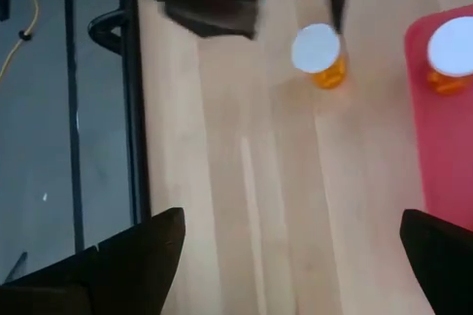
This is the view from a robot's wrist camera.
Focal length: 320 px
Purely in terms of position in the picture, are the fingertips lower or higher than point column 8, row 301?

In the picture, the fingertips appear higher than point column 8, row 301.

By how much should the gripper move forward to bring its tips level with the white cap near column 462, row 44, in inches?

About 6.4 inches, forward only.

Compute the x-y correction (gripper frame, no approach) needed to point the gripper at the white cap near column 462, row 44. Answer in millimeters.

Move the gripper 152 millimeters right and 63 millimeters up.

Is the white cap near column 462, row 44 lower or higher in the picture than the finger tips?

The white cap near column 462, row 44 is higher in the picture.

